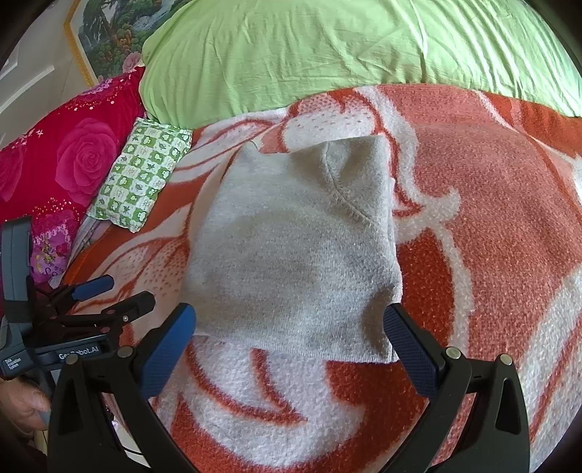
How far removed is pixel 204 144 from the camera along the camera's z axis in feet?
1.839

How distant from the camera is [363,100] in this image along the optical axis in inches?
14.33

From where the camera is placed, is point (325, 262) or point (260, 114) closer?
point (325, 262)

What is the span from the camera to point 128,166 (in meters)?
0.478

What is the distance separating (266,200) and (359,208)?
0.341 ft

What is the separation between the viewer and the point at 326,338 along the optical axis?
5.95 inches

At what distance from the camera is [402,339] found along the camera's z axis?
0.086 metres

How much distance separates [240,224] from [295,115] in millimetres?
351

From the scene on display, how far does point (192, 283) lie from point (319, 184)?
172 millimetres

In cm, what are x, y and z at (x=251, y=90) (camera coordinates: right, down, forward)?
(-8.5, -34.4, 42.7)

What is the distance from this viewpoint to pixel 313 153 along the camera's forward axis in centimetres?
28.3

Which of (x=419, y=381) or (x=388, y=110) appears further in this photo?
(x=388, y=110)

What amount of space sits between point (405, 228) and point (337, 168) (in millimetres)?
106

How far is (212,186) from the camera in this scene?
1.371ft

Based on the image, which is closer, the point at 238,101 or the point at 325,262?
the point at 325,262

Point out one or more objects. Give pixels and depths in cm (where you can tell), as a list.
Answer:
- red rose cushion (73, 163)
- grey knitted garment (291, 254): 18.6 cm
- green bedcover (327, 54): 31.3 cm
- small green-and-white checked pillow (142, 181): 49.1 cm

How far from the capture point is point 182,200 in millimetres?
451

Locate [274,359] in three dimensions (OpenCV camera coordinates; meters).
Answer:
(-0.013, 0.109, 0.186)
